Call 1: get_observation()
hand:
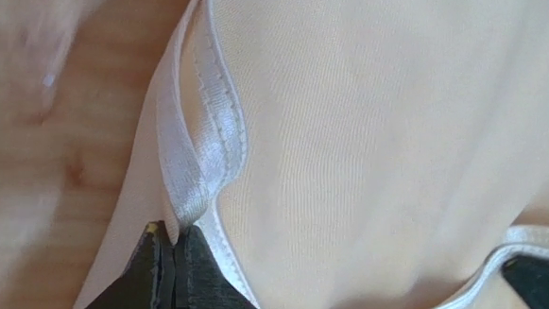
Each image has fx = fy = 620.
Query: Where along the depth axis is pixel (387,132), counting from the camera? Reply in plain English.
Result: The distance between the lens and pixel (387,132) is 21.5 cm.
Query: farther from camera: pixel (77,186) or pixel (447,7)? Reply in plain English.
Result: Seen from the camera, of pixel (77,186) and pixel (447,7) the further one is pixel (447,7).
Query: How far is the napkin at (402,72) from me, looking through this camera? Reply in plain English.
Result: The camera is separated from the napkin at (402,72) by 20.9 cm.
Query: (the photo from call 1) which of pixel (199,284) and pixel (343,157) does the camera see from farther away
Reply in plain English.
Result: Looking at pixel (199,284) and pixel (343,157), the one further back is pixel (343,157).
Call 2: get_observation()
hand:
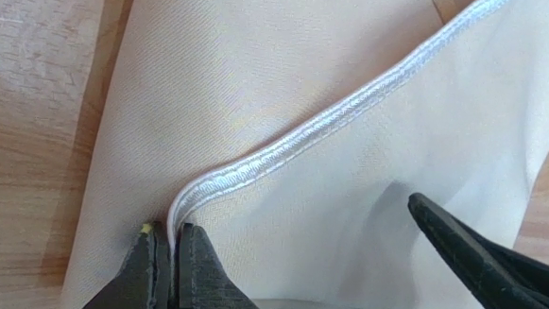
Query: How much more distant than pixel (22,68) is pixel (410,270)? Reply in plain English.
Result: Pixel (410,270) sits deeper in the scene than pixel (22,68), by 12.6 cm.
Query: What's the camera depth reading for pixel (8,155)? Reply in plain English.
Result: Pixel (8,155) lies at roughly 13.2 cm from the camera.
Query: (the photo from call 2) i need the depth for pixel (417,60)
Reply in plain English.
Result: The camera is separated from pixel (417,60) by 21.2 cm.
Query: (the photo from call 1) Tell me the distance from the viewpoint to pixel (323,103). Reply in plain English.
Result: The distance between the camera and pixel (323,103) comes out to 19.5 cm.
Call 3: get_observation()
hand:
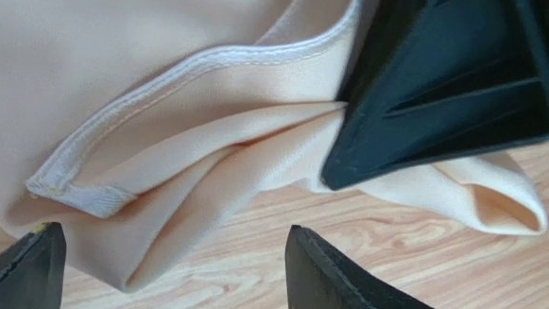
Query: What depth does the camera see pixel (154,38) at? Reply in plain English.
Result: Measured from the camera, pixel (154,38) is 20.0 cm away.
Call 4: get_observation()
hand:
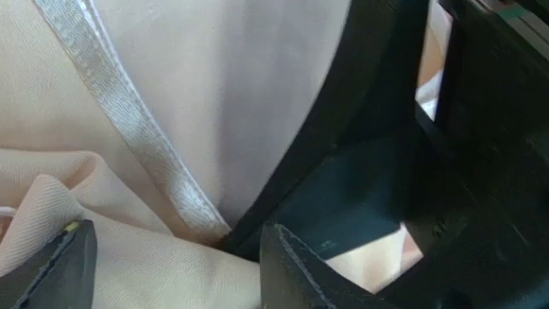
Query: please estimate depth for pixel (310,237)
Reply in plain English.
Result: Pixel (310,237) appears at a camera distance of 20.0 cm.
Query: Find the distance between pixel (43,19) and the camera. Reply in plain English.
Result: As far as I can tell, pixel (43,19) is 15.1 cm from the camera.
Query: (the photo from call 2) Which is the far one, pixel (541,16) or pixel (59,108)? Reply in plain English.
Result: Of the two, pixel (541,16) and pixel (59,108), the farther is pixel (541,16).
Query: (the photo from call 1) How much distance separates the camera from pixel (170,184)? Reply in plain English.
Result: The distance between the camera and pixel (170,184) comes out to 14.7 cm.
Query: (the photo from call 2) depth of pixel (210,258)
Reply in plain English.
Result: Relative to the camera, pixel (210,258) sits at a depth of 11.8 cm.
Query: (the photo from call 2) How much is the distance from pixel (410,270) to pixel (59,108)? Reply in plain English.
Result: The actual distance between pixel (410,270) and pixel (59,108) is close to 16.5 cm.
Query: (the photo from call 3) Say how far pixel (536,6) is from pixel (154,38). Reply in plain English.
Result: Going straight from pixel (536,6) to pixel (154,38) covers 11.3 cm.
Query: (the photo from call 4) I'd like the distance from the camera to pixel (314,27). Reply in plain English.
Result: Seen from the camera, pixel (314,27) lies at a depth of 23.9 cm.
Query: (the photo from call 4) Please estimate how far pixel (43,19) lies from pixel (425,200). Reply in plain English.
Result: A straight line from pixel (43,19) to pixel (425,200) would be 12.1 cm long.
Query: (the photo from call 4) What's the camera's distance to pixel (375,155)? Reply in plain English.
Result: Measured from the camera, pixel (375,155) is 18.3 cm away.
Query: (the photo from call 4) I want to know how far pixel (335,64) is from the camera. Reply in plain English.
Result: The camera is separated from pixel (335,64) by 17.8 cm.
